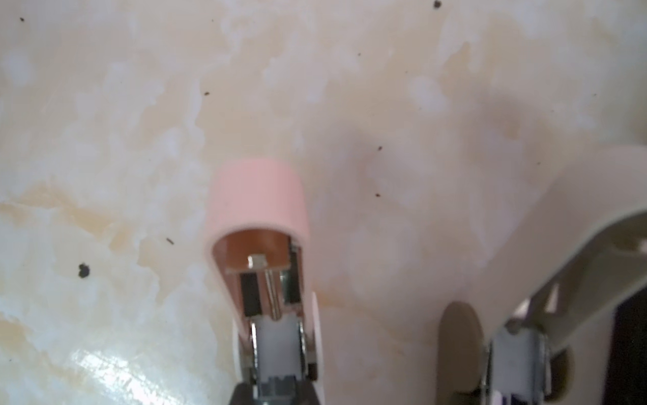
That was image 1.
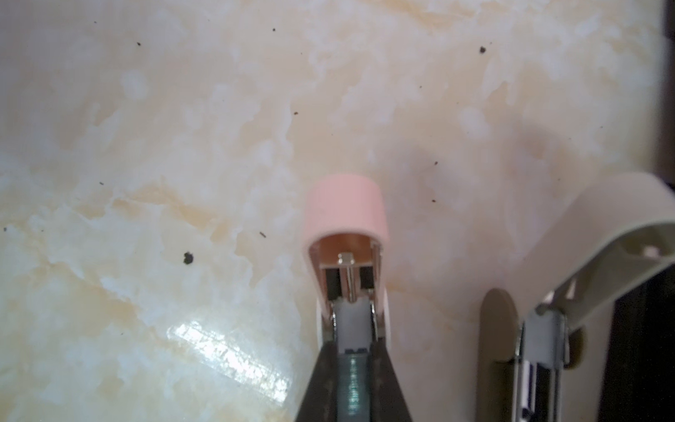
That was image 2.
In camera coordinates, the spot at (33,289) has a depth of 138 millimeters.
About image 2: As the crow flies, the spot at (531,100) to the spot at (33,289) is 253 millimeters.
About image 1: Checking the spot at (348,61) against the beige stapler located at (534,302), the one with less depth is the beige stapler located at (534,302).
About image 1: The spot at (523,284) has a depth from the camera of 94 millimeters.
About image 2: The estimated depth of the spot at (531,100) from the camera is 134 millimeters.
